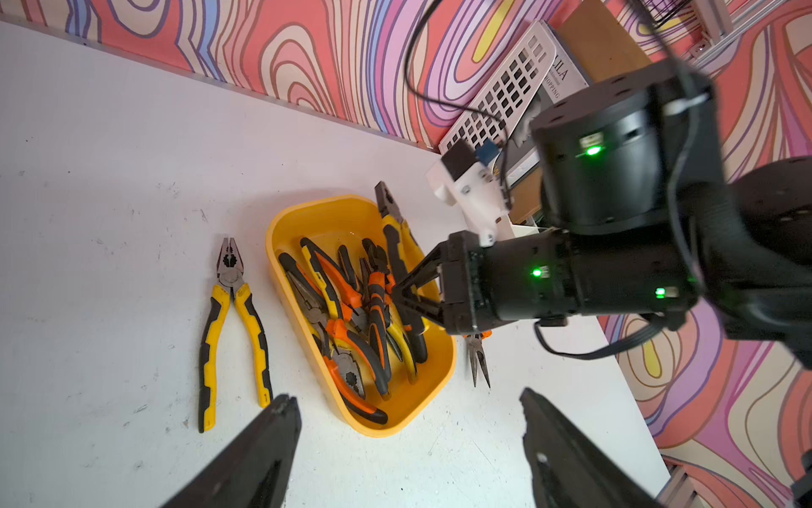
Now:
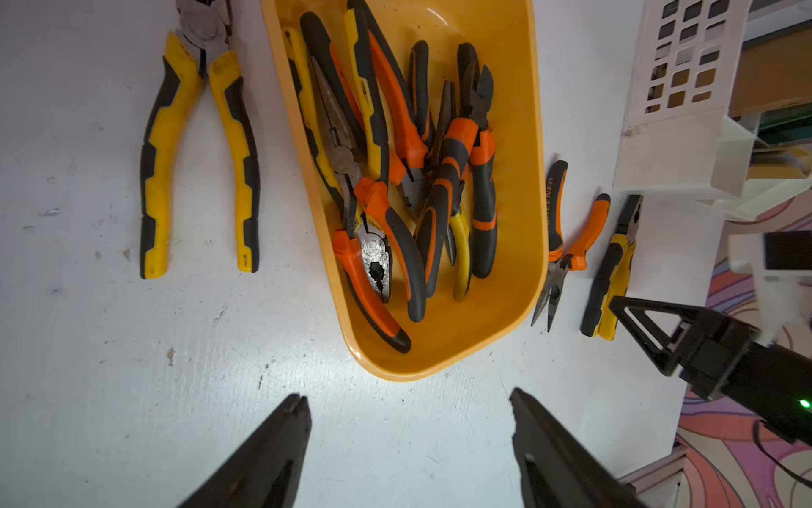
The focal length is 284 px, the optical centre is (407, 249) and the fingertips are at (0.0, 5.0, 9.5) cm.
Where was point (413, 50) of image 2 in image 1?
[338, 250]
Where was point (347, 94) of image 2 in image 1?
[309, 282]
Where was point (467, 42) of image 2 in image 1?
[365, 238]
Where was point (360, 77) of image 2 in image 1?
[315, 272]
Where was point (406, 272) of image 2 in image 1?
[370, 367]
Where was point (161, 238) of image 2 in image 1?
[213, 399]
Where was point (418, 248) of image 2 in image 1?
[372, 348]
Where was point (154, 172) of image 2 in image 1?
[209, 359]
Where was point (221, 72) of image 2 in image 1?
[242, 294]
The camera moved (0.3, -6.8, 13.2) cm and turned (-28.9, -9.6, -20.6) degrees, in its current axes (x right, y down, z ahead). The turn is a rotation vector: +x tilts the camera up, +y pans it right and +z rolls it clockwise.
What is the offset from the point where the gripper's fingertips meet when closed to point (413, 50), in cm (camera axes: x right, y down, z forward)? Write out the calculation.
In image 1: (338, 250)
Lens distortion: small, but non-square pixels can throw off triangulation
Estimated depth: about 20.6 cm
Right of the camera: about 0.4 cm
Down from the camera: about -13.5 cm
Offset = (right, down, depth) - fingertips = (0.4, -13.5, 20.6) - (0.0, 5.0, 9.5) = (0.4, -18.5, 11.1) cm
Between the fingers? no
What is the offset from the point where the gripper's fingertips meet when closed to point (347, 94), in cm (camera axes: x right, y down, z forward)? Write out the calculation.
In image 1: (309, 282)
Lens distortion: small, but non-square pixels can throw off triangulation
Estimated depth: about 17.8 cm
Right of the camera: about -3.8 cm
Down from the camera: about -9.1 cm
Offset = (right, down, depth) - fingertips = (-3.8, -9.1, 17.8) - (0.0, 5.0, 9.5) = (-3.8, -14.1, 8.3) cm
Between the fingers? no
